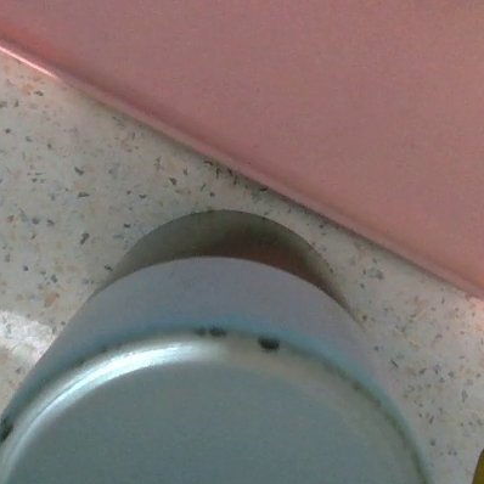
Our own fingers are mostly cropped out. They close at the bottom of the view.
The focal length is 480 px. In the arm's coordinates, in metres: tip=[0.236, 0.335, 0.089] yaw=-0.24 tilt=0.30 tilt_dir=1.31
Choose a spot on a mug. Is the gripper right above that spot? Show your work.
Mug: pixel (207, 426)
Where the gripper would land: (239, 473)
Gap right in the image ≈ -0.004 m
Gap up in the image ≈ 0.022 m
Image right, in the arm's axes = (cos(yaw), sin(yaw)) = (cos(-0.24), sin(-0.24)) = (0.971, -0.238)
Image up, in the arm's axes = (-sin(yaw), cos(yaw)) = (0.238, 0.971)
Move = gap right × image right + gap up × image up = -0.004 × (0.971, -0.238) + 0.022 × (0.238, 0.971) = (0.001, 0.022) m
Target = tip + move = (0.236, 0.335) + (0.001, 0.022) = (0.237, 0.357) m
Distance to move = √(0.001² + 0.022²) = 0.022 m
Lined up (within 0.02 m)? 0.022 ≥ 0.02, so no
